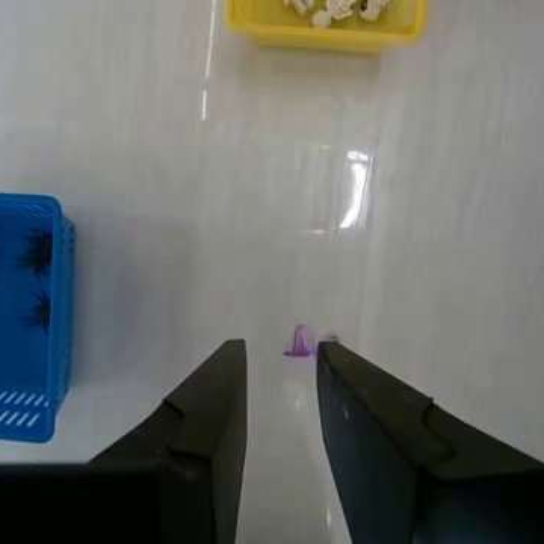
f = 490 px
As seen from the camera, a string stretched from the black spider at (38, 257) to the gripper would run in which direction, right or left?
Right.

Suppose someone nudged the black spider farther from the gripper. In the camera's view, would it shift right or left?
Left.

